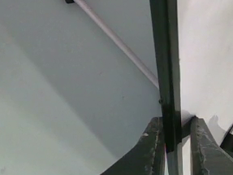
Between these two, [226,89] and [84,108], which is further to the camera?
[84,108]

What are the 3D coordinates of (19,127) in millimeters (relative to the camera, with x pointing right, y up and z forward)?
(-49, -21, 194)

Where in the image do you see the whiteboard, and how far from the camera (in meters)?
[227, 8], 0.132 meters

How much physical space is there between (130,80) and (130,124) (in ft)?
0.092

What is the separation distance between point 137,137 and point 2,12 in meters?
0.105

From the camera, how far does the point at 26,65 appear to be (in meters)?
0.202

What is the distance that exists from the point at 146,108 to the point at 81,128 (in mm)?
45

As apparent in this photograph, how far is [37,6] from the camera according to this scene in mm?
210

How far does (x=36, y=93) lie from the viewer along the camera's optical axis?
201mm

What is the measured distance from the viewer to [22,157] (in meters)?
0.192

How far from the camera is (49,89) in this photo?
0.671 feet

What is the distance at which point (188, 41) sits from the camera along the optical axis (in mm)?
115

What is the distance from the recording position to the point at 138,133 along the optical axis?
0.732 ft

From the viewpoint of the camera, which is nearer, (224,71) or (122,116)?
(224,71)

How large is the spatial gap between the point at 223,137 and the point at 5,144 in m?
0.133

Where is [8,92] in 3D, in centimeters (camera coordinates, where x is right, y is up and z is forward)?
(-5.5, -0.2, 19.5)

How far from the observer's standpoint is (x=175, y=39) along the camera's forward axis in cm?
10.5

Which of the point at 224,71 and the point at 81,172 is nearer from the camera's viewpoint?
the point at 224,71
